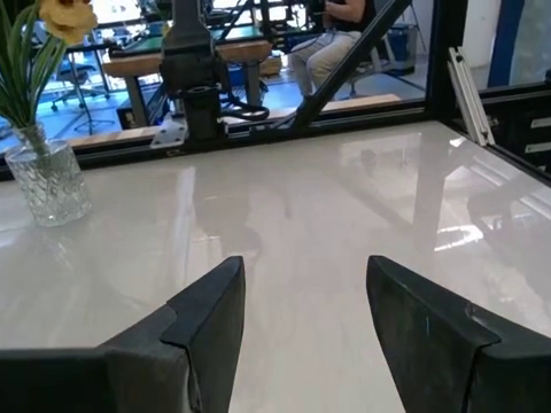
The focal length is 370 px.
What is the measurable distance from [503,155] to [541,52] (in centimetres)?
244.6

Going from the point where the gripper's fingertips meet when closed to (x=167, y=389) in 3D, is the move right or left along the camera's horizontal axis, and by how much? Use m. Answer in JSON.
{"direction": "left", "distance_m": 0.024}

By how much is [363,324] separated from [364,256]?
7.5 cm

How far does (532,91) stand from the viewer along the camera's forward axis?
1.967 feet

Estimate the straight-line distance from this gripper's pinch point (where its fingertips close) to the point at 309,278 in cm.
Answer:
19.2

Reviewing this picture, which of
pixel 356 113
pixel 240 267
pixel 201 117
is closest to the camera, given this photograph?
pixel 240 267

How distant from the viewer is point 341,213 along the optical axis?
376 mm

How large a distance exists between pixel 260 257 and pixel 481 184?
0.25 m

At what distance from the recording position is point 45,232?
15.91 inches

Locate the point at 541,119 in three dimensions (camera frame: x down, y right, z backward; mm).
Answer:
(-137, 420, -589)

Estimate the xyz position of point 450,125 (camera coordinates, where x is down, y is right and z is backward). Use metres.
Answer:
(-0.121, 0.261, -0.557)

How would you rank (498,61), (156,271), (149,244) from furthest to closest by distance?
(498,61) → (149,244) → (156,271)

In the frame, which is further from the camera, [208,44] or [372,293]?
[208,44]

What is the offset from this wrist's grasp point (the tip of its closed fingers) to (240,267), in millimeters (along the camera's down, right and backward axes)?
(-4, -18, 11)

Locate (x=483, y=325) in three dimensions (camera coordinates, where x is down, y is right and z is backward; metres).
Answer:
(0.021, 0.037, -0.066)

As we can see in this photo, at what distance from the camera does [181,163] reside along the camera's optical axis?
53.7 centimetres

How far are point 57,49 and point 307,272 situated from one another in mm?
291

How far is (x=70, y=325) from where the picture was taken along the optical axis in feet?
0.91

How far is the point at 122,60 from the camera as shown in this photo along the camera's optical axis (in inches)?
64.03

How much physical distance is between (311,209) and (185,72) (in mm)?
264

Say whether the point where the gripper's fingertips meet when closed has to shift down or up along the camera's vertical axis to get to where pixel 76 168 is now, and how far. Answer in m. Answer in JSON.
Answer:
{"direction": "up", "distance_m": 0.063}

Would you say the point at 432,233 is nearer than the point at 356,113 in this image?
Yes

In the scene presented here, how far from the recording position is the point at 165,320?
0.222 ft

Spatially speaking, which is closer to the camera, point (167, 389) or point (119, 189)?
point (167, 389)

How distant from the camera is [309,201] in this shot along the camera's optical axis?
40.3cm

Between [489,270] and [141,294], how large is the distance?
27.4 centimetres

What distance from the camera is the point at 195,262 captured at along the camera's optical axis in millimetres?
331
